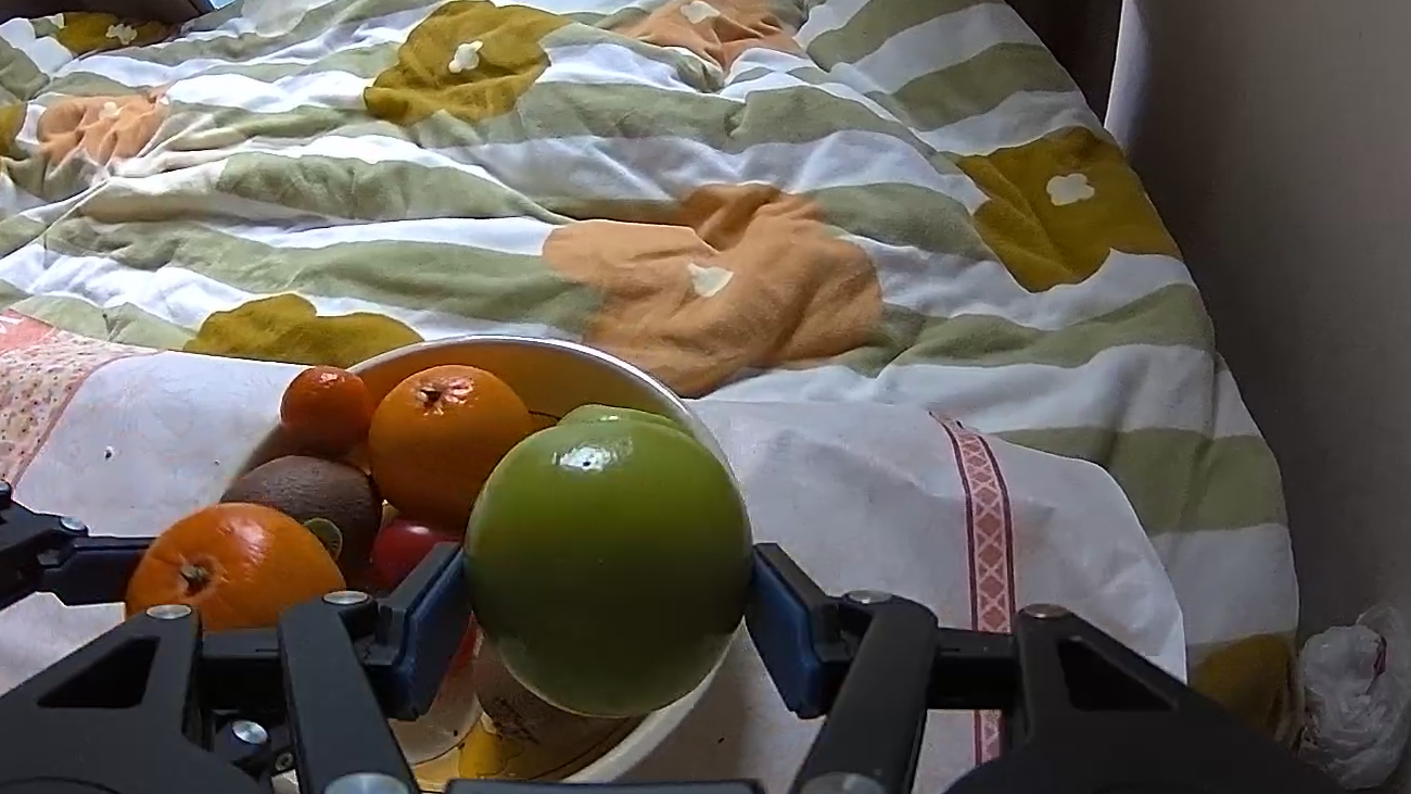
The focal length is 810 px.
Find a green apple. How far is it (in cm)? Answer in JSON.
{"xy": [610, 536], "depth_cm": 12.4}
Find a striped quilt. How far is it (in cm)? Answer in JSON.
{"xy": [846, 183], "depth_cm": 70.6}
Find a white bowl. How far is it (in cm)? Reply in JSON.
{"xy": [549, 374], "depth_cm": 32.9}
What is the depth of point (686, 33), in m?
0.98
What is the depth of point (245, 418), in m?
0.37
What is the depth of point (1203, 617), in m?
0.39
